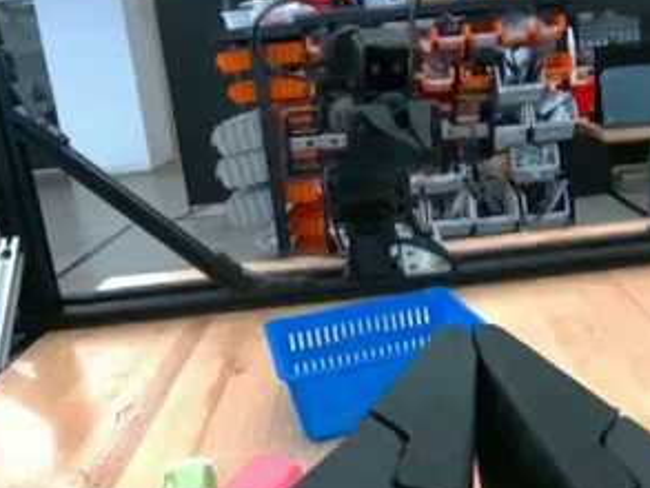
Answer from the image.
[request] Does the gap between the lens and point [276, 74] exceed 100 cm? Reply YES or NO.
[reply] YES
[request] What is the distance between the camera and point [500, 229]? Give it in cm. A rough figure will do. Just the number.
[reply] 218
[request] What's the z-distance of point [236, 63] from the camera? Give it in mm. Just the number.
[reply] 2638
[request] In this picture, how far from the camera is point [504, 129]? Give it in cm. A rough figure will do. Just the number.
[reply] 216
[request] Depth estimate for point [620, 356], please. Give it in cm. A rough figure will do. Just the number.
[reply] 55
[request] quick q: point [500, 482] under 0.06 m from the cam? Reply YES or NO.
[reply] NO
